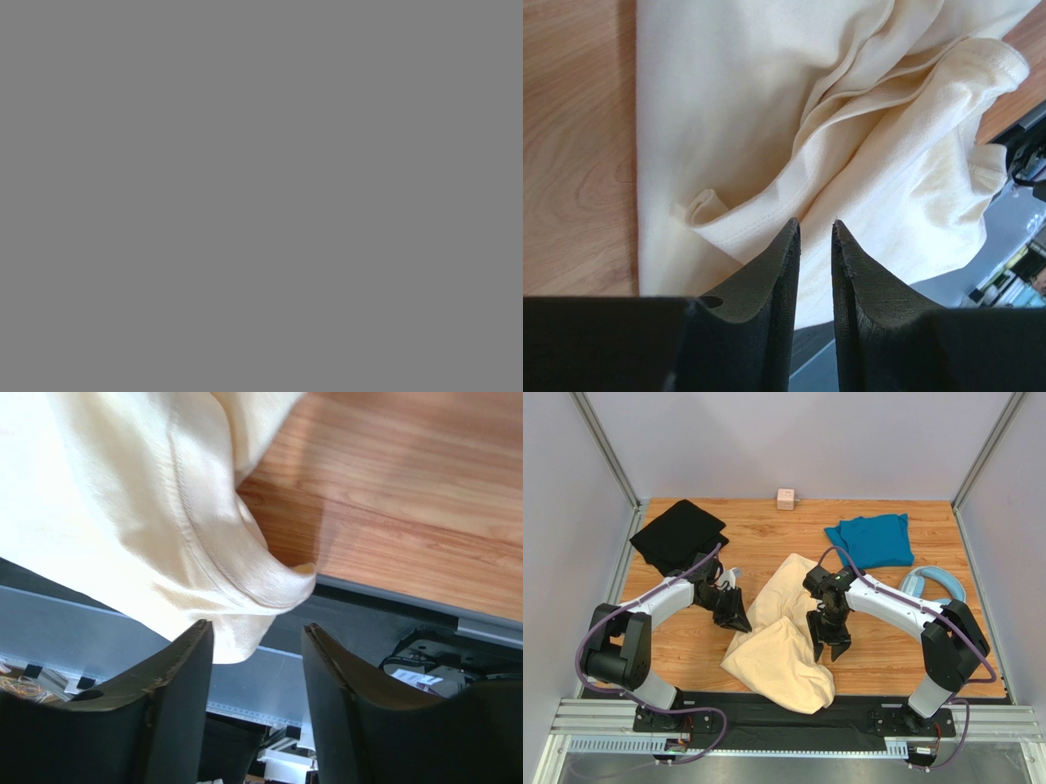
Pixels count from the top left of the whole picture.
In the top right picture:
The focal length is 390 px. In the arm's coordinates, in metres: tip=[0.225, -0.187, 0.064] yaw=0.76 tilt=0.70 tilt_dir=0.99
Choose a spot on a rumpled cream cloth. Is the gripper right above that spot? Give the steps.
Rumpled cream cloth: at (788, 77)
Where the gripper would land: (739, 158)
Error right in the picture ≈ 0.027 m
Error up in the picture ≈ 0.033 m
Picture right, in the arm's axes = (cos(yaw), sin(yaw)) = (cos(0.76), sin(0.76)) = (0.725, 0.689)
Picture up, in the arm's axes = (-sin(yaw), cos(yaw)) = (-0.689, 0.725)
Move = error right × picture right + error up × picture up = 0.027 × (0.725, 0.689) + 0.033 × (-0.689, 0.725) = (-0.003, 0.043) m
New position = tip + move = (0.225, -0.187) + (-0.003, 0.043) = (0.222, -0.144) m
Length of the move = √((-0.003)² + 0.043²) = 0.043 m
Lined up (within 0.02 m)? 0.043 ≥ 0.02, so no
